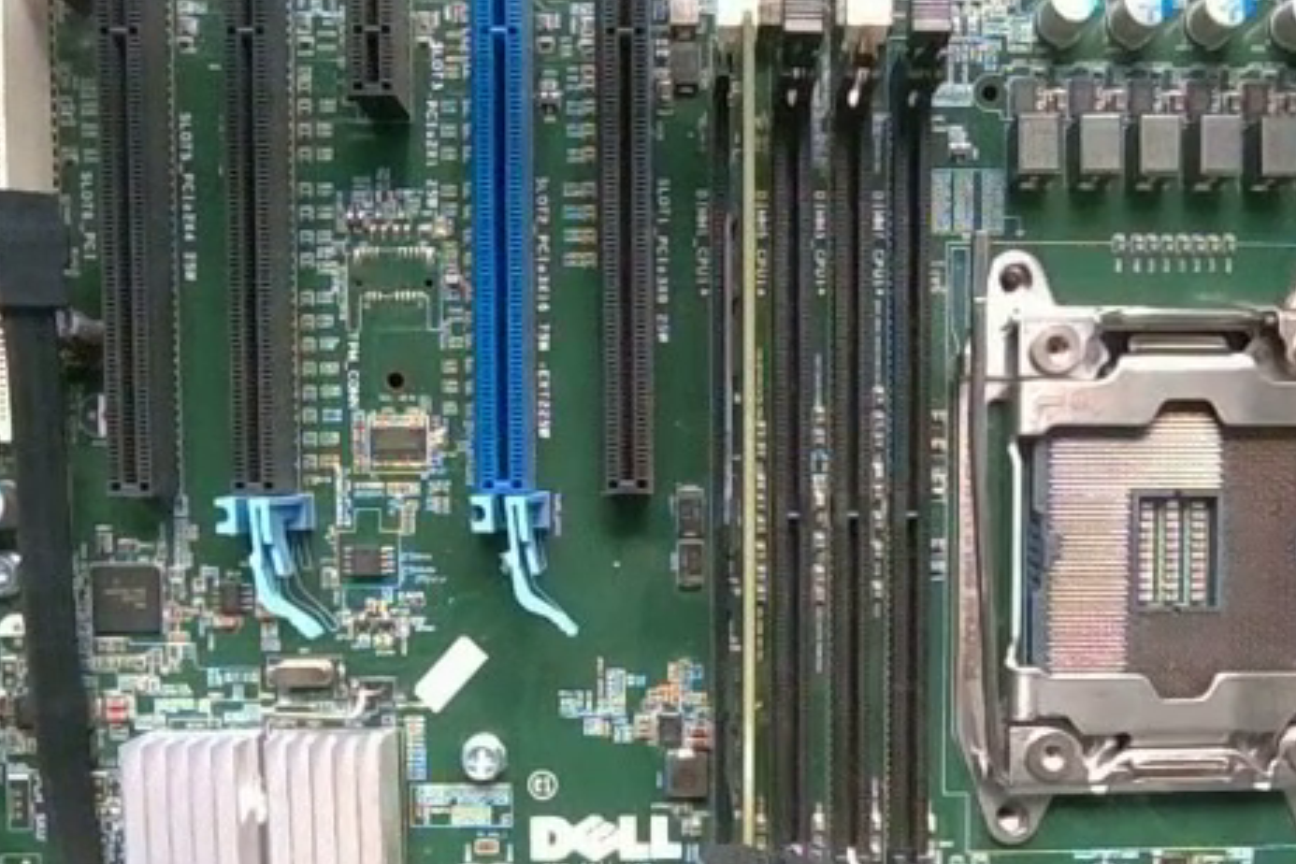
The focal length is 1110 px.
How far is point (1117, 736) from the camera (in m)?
0.193
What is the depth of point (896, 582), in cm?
19.1
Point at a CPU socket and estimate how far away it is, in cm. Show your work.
Location: (1171, 472)
Endpoints: (1166, 310), (1173, 792)
Size in pixels = √((1173 − 1166)² + (792 − 310)²) = 482 px
Real size ≈ 8.4 cm
Depth = focal length × real size / size in pixels = 1110 × 8.4 / 482 = 19.3 cm
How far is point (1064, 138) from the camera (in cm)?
19.0
